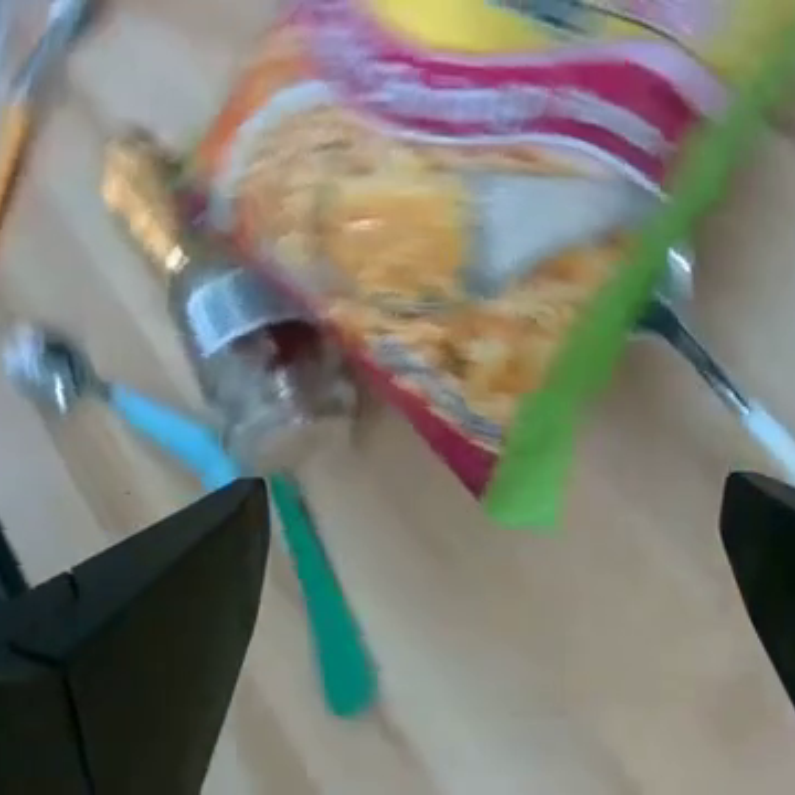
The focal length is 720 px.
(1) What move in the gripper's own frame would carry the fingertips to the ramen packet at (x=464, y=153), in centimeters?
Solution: 0.7 cm to the left, then 5.0 cm up, then 4.7 cm forward
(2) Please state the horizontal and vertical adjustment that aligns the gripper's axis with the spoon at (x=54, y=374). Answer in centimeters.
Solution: 16.9 cm to the left, then 4.0 cm down
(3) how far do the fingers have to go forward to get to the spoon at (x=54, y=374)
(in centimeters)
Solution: Approximately 17.8 cm
